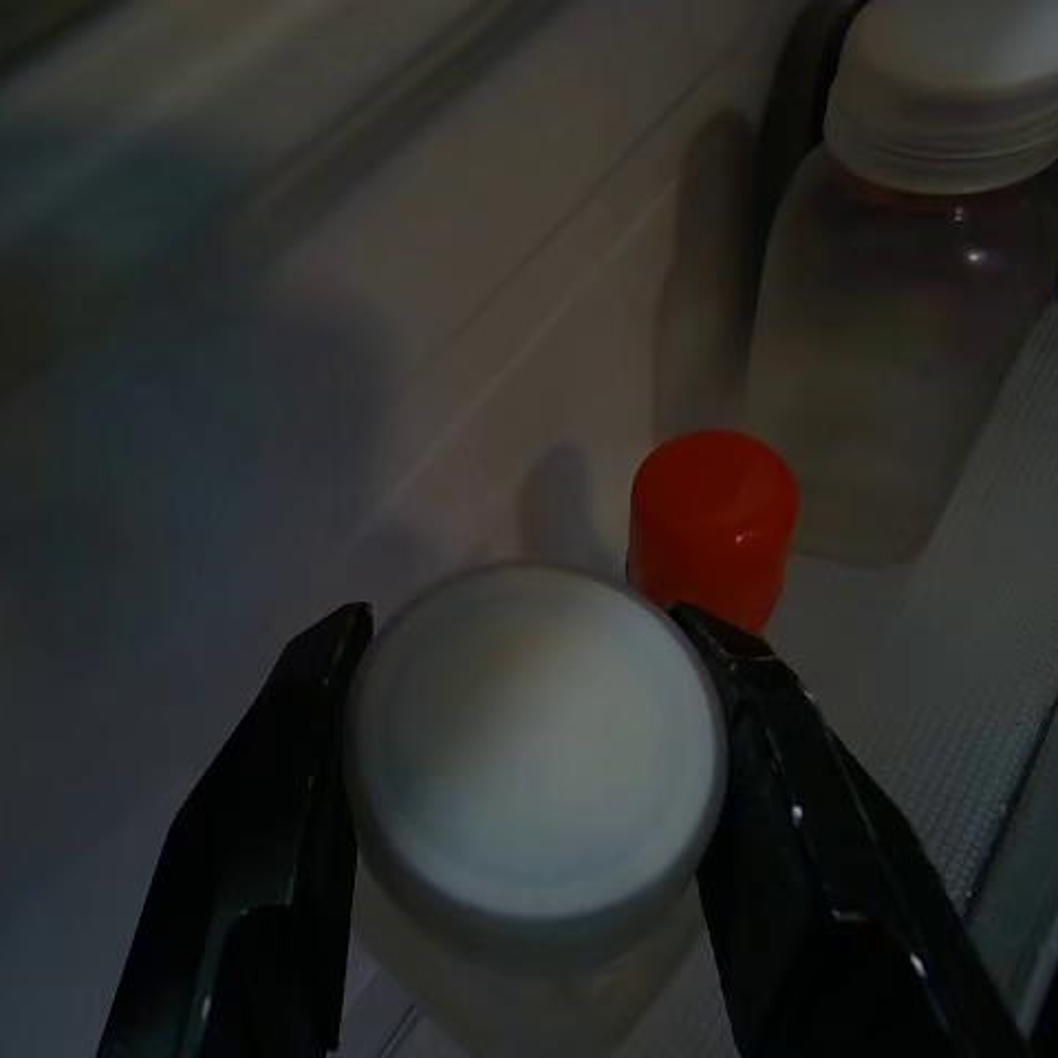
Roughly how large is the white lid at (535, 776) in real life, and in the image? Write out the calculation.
Actual size ≈ 3.7 cm
Edges: (535, 567), (535, 962)
Size in pixels = 962 − 567 = 395 px
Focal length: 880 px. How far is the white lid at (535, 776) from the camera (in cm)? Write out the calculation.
Depth = focal length × actual size ÷ size in pixels = 880 × 3.7 ÷ 395 = 8.2 cm
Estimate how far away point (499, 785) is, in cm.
7.7
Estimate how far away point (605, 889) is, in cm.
7.3
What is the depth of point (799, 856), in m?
0.07
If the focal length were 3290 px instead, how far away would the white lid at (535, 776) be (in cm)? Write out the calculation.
Depth = focal length × actual size ÷ size in pixels = 3290 × 3.7 ÷ 395 = 30.8 cm
